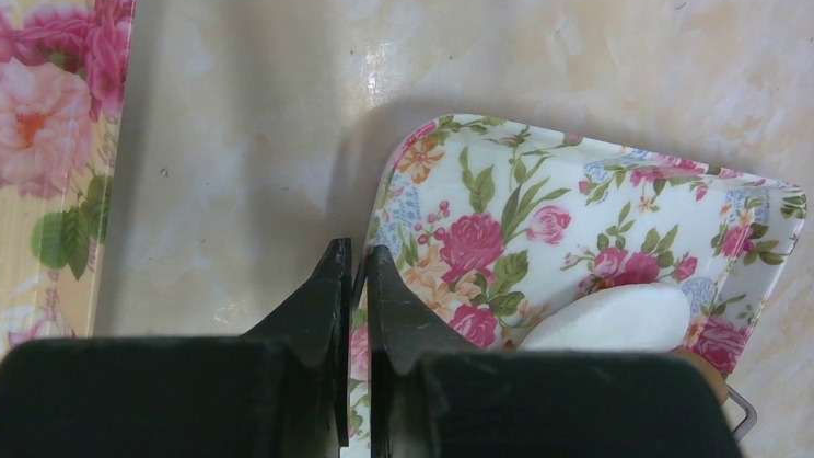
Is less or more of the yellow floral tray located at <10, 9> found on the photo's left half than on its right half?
more
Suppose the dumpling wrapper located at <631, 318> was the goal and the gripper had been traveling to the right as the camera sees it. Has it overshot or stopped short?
stopped short
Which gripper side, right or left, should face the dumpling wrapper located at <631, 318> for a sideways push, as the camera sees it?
right
